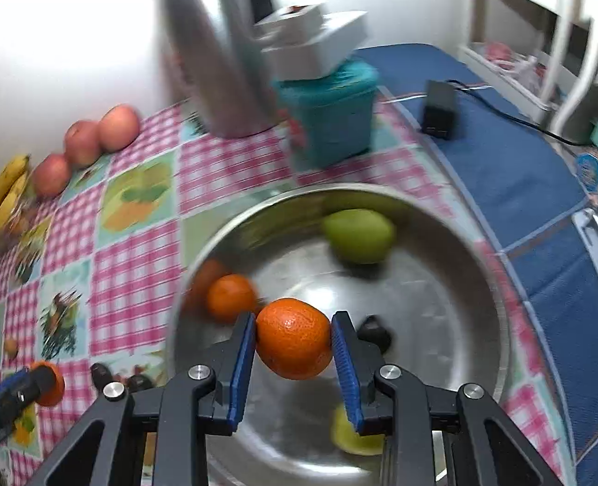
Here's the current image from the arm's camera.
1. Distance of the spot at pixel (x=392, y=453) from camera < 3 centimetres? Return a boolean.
false
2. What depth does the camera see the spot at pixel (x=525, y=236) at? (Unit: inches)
The spot at pixel (x=525, y=236) sits about 7.8 inches away.
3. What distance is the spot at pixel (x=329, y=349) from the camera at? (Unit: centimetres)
The camera is 11.8 centimetres from the spot at pixel (x=329, y=349).
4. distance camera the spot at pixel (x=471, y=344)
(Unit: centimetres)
The spot at pixel (x=471, y=344) sits about 16.1 centimetres away.
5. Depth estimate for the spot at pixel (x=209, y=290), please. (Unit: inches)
It's roughly 7.8 inches from the lens.
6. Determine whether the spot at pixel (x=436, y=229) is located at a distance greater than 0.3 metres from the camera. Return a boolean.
false
